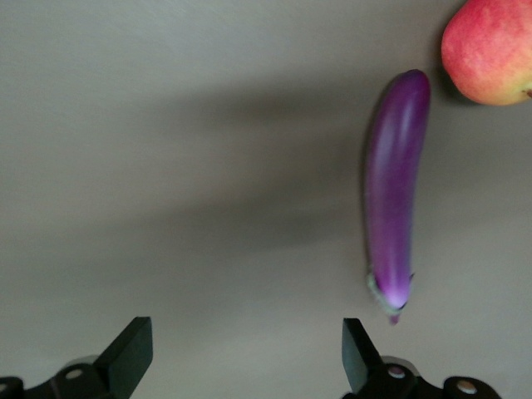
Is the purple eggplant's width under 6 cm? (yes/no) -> Yes.
